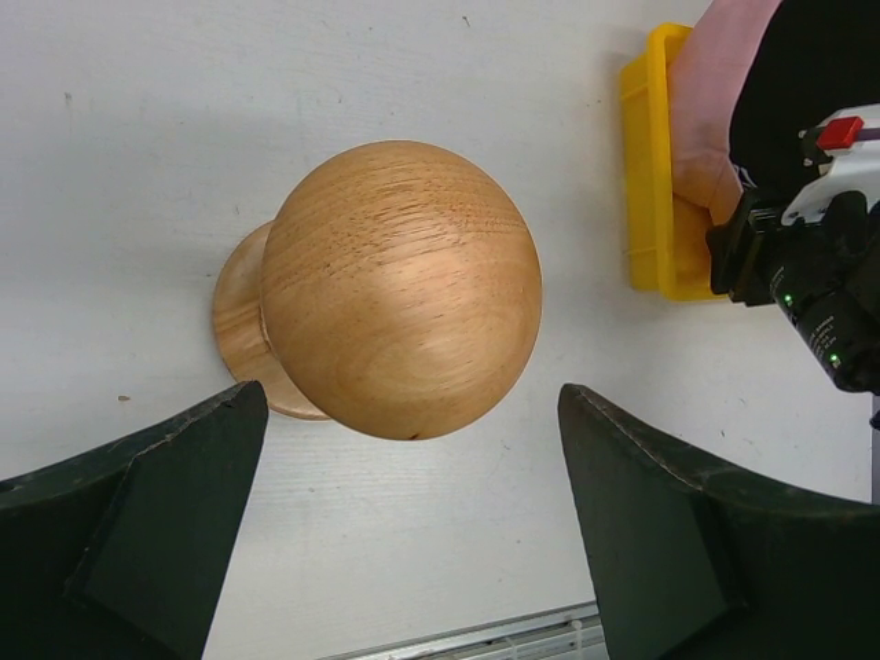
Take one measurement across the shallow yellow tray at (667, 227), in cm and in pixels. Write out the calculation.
Real size ~ 24.0 cm
Edge pixels: (658, 28), (673, 299)
Size in the image = sqrt((673 - 658)**2 + (299 - 28)**2) = 271 px
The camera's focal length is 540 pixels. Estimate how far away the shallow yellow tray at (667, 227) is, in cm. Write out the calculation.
Distance = focal length * real size / size in the image = 540 * 24.0 / 271 = 47.8 cm
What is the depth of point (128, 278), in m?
0.369
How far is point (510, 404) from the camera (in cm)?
48.5
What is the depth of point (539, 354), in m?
0.497
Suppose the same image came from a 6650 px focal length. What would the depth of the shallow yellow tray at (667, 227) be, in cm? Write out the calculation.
Distance = focal length * real size / size in the image = 6650 * 24.0 / 271 = 588.9 cm
